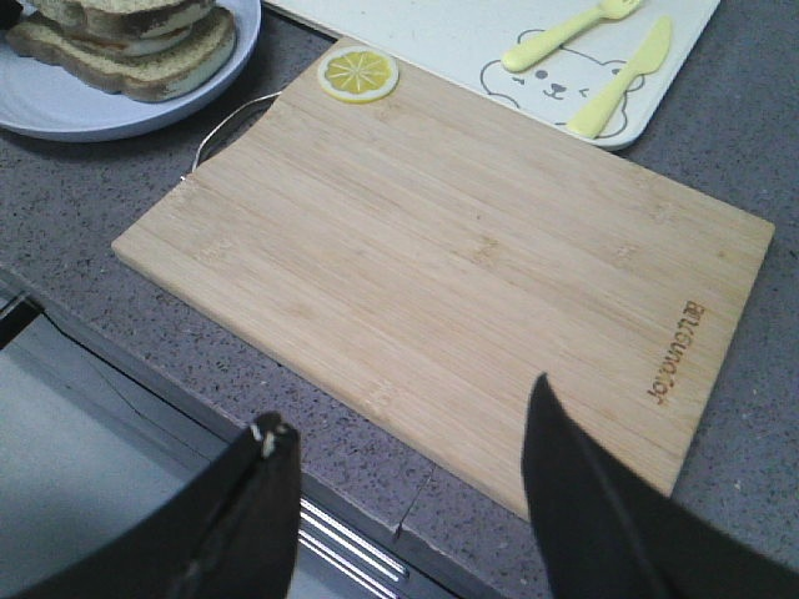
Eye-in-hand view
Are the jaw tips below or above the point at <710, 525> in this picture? Above.
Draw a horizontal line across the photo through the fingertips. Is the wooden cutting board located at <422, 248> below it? No.
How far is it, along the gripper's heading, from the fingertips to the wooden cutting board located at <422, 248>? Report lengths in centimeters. 25.6 centimeters.
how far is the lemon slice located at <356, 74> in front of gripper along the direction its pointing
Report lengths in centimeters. 37.1 centimeters.
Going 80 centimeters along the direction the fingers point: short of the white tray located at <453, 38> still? No.
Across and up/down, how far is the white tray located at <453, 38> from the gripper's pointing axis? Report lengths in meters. Right: 0.041 meters, then up: 0.083 meters.
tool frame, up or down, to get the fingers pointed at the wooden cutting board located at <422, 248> Down.
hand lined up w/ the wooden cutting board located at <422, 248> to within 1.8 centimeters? No.
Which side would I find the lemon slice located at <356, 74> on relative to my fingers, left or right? Left.
